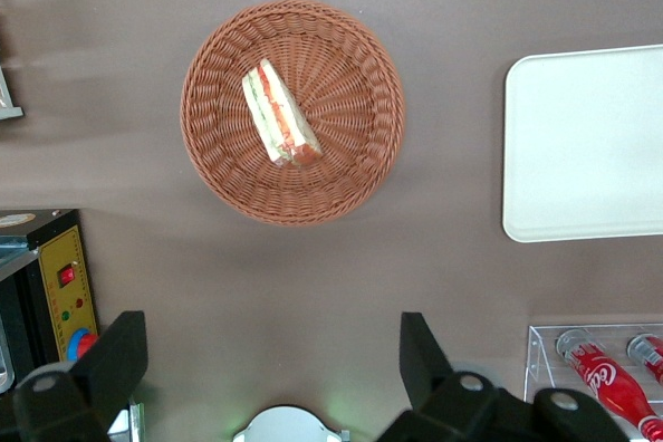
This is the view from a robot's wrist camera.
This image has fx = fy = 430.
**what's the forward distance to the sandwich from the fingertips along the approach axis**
36.9 centimetres

